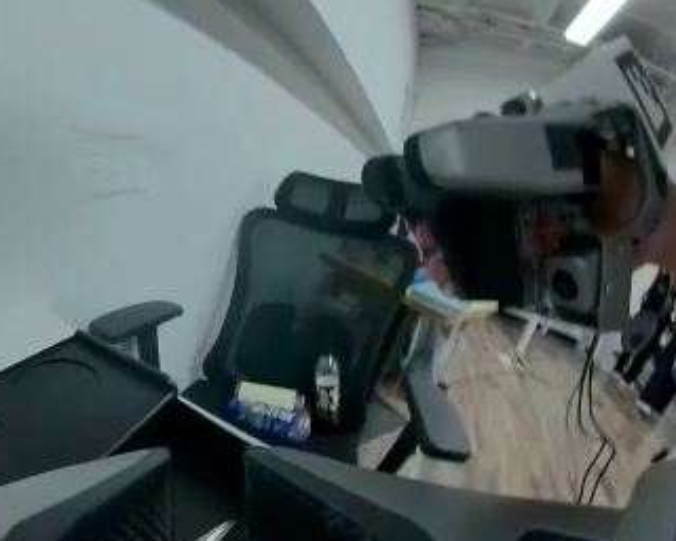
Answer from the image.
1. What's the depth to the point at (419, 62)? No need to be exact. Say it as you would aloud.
Thirteen feet
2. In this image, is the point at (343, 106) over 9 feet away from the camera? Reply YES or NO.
NO
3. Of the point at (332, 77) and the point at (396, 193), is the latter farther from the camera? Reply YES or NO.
NO
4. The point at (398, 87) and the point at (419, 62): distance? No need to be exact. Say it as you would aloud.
Six feet
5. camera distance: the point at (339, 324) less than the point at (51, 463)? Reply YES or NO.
NO
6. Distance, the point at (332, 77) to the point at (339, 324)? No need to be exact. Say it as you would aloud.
Three feet
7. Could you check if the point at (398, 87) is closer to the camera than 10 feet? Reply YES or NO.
YES
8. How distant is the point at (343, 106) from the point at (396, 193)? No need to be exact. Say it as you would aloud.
Six feet
